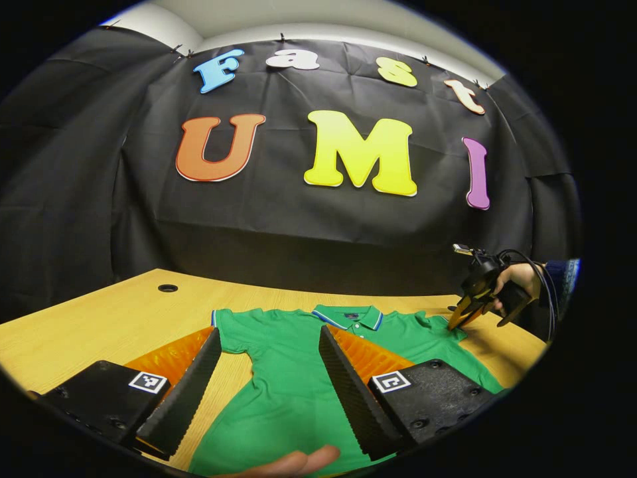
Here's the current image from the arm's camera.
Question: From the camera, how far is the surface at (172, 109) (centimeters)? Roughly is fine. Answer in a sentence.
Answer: From the viewpoint of this photo, the surface at (172, 109) is 52 centimeters away.

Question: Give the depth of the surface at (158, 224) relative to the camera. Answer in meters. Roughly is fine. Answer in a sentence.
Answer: The estimated depth of the surface at (158, 224) from the camera is 0.53 meters.

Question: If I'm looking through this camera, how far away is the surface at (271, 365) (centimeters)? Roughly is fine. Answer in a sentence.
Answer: The distance from the camera to the surface at (271, 365) is 23 centimeters.

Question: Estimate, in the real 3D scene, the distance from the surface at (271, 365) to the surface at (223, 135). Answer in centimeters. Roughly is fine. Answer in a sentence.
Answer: The direct distance between the surface at (271, 365) and the surface at (223, 135) works out to 71 centimeters.

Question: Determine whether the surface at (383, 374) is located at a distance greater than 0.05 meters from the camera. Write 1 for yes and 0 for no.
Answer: 1

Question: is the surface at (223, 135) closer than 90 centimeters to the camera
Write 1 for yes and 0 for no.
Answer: 1

